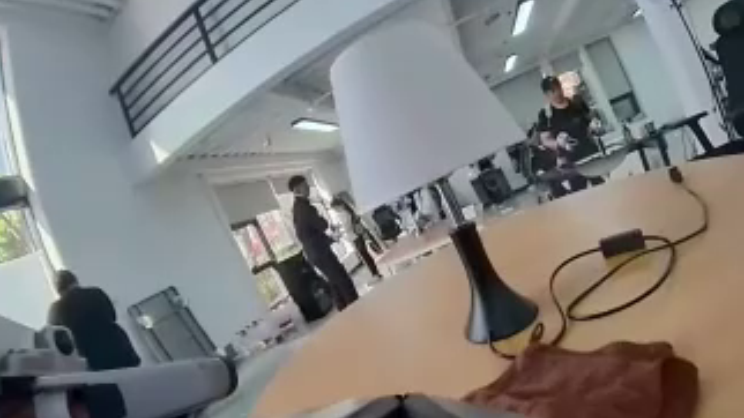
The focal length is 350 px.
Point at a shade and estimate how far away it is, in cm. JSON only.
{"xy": [417, 116], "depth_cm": 31.2}
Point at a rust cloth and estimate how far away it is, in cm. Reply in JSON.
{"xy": [627, 391], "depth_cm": 19.4}
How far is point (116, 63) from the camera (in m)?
3.443
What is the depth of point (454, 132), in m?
0.306
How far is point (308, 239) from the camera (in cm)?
357.7
